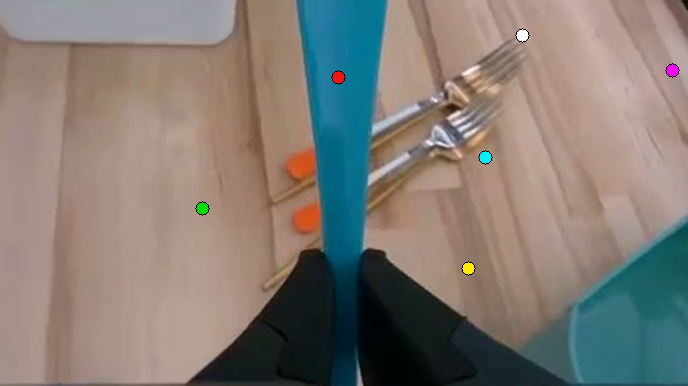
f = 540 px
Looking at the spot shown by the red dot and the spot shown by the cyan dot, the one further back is the spot shown by the cyan dot.
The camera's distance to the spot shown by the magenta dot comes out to 18 in.
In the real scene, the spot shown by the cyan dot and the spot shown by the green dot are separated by 8 in, point to point.
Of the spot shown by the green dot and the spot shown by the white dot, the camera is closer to the spot shown by the green dot.
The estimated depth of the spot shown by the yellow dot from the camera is 14 in.
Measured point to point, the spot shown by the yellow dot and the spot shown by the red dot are 11 in apart.
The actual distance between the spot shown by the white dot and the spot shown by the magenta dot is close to 5 in.
